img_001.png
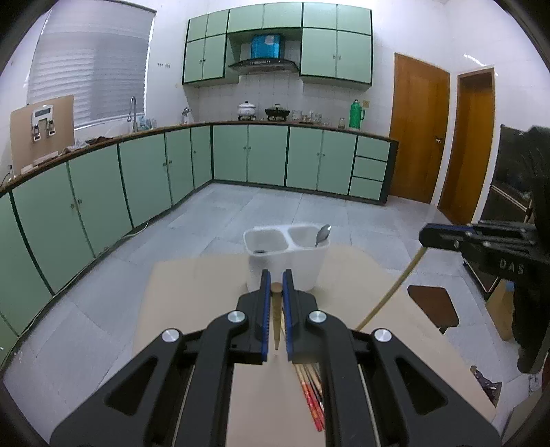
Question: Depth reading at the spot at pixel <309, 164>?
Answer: 2.22m.

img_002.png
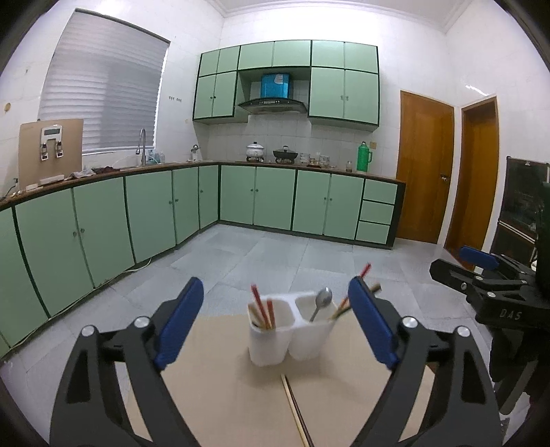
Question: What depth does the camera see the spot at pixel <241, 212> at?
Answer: 2.53m.

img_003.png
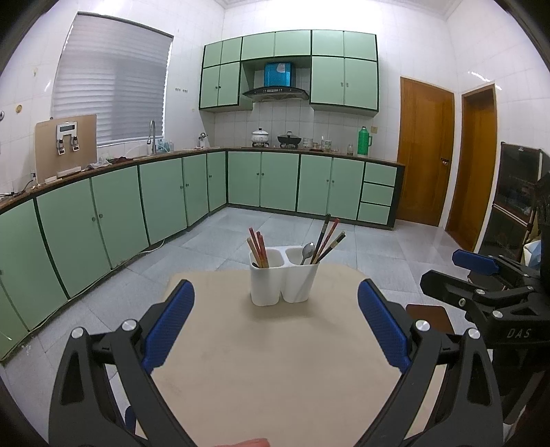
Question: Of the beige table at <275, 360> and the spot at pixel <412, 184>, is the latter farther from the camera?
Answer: Yes.

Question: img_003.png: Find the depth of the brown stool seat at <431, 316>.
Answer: 0.70m.

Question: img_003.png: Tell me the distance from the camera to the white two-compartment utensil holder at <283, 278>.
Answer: 0.44m.

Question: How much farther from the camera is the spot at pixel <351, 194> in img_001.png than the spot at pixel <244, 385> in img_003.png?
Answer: 1.98m.

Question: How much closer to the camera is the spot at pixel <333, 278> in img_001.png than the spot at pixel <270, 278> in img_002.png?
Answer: 1.08m.

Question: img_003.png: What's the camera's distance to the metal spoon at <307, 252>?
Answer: 0.49m.

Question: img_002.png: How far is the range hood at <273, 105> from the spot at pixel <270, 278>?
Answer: 1.86m.

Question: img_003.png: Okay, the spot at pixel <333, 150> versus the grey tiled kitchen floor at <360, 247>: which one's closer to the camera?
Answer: The grey tiled kitchen floor at <360, 247>.

